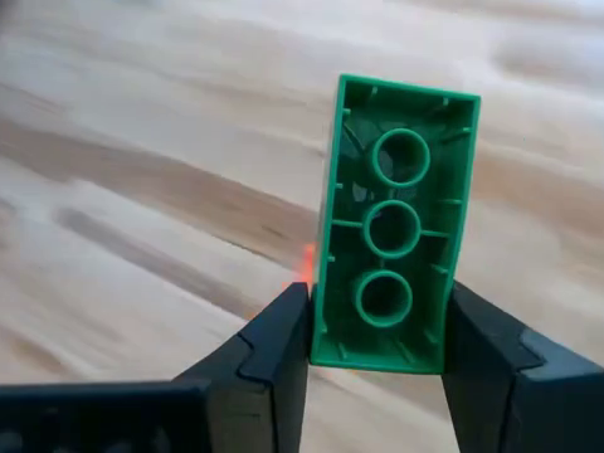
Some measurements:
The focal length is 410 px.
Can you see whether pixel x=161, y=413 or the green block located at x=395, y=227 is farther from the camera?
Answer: the green block located at x=395, y=227
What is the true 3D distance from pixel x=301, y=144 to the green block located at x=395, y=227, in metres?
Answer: approximately 0.216 metres
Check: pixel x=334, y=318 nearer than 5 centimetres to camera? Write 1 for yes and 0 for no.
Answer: 0
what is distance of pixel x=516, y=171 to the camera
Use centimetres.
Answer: approximately 25.3 centimetres
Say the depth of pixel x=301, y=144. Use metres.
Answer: approximately 0.307 metres
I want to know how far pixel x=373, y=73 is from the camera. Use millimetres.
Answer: approximately 303 millimetres
